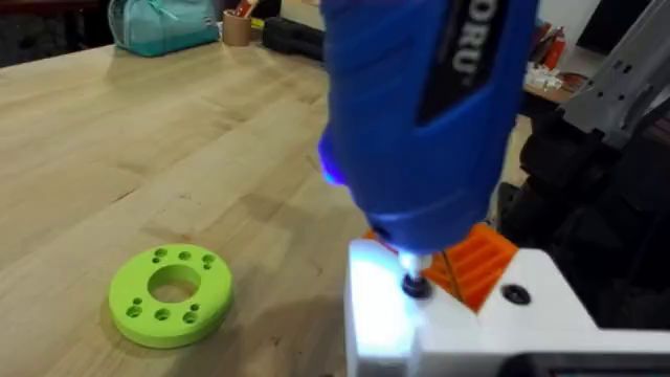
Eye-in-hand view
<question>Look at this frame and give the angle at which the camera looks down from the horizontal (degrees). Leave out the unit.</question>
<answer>35</answer>
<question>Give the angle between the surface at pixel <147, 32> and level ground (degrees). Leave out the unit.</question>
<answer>78</answer>
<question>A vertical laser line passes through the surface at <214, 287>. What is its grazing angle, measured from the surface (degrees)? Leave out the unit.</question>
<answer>89</answer>
